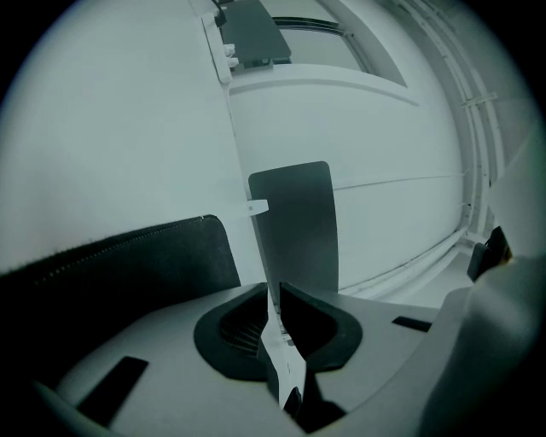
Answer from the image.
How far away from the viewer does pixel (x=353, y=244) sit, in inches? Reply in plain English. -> From the lens, pixel (x=353, y=244) is about 27.0 in away.
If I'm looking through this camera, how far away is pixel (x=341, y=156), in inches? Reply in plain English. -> Along the camera's viewing axis, pixel (x=341, y=156) is 25.2 in out.
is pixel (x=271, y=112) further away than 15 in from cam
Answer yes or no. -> Yes.
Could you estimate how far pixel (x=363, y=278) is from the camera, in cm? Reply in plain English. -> The range from the camera to pixel (x=363, y=278) is 71.6 cm.
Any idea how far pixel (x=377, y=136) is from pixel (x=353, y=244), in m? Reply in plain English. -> The distance of pixel (x=377, y=136) from pixel (x=353, y=244) is about 0.757 m.
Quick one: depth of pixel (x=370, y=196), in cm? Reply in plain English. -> Pixel (x=370, y=196) has a depth from the camera of 66.1 cm.
